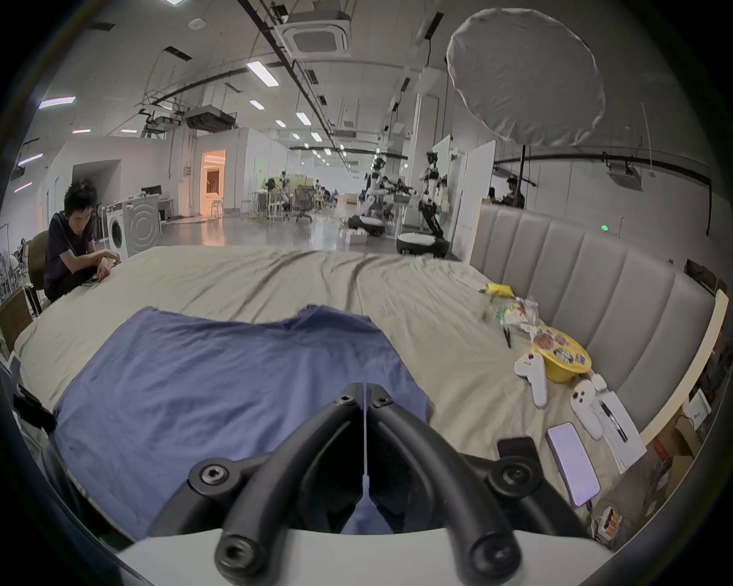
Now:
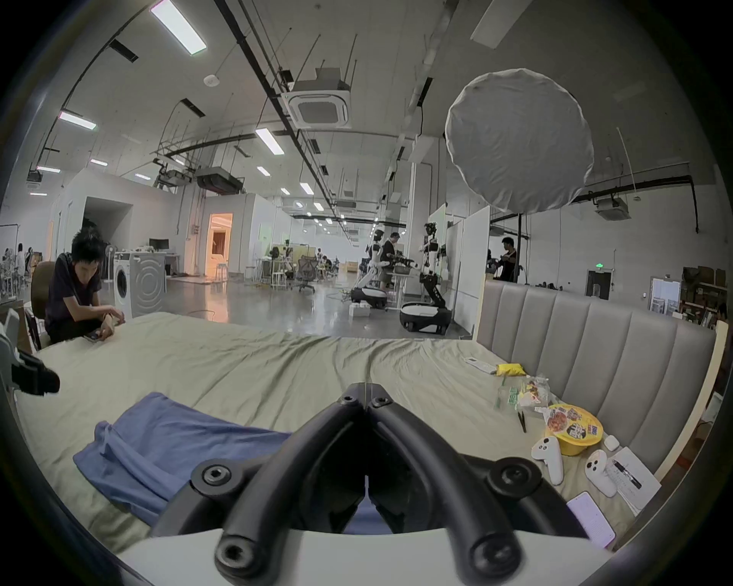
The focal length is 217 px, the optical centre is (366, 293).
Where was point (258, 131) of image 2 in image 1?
[250, 64]
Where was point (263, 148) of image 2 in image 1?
[256, 81]
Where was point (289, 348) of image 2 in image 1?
[279, 259]
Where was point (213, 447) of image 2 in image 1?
[193, 343]
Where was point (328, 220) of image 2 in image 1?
[326, 151]
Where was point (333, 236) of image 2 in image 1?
[333, 168]
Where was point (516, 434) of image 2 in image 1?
[500, 347]
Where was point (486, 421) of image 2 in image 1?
[470, 331]
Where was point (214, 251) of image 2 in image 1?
[209, 190]
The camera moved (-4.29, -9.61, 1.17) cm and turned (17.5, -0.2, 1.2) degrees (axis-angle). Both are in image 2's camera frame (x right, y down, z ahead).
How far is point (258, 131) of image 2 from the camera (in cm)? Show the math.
Same point in image 1: (250, 64)
Lens distortion: too large to triangulate
Depth: about 317.1 cm
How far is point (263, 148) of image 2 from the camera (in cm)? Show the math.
Same point in image 1: (256, 81)
Lens distortion: too large to triangulate
Depth: about 541.2 cm
